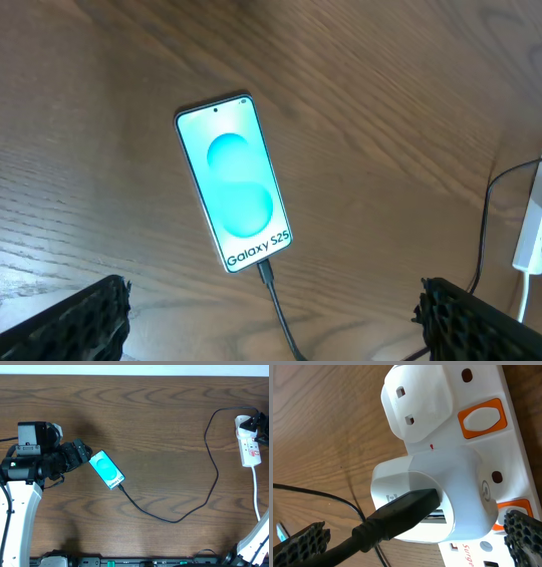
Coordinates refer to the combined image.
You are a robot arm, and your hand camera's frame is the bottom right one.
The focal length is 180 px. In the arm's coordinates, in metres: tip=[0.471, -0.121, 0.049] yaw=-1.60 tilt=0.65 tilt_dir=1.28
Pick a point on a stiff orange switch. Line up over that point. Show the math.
Stiff orange switch: pixel (483, 419)
Going straight down, the gripper lands at: (410, 530)
Offset right in the image ≈ 0.022 m
Offset up in the image ≈ 0.057 m
Image right, in the arm's axes = (cos(yaw), sin(yaw)) = (cos(-1.60), sin(-1.60)) = (-0.029, -1.000)
Image up, in the arm's axes = (-sin(yaw), cos(yaw)) = (1.000, -0.029)
Move = offset right × image right + offset up × image up = 0.022 × (-0.029, -1.000) + 0.057 × (1.000, -0.029) = (0.056, -0.024) m
New position = tip + move = (0.471, -0.121) + (0.056, -0.024) = (0.527, -0.145) m
Distance to move = √(0.056² + (-0.024)²) = 0.061 m
Already lined up (within 0.02 m)? 0.061 ≥ 0.02, so no
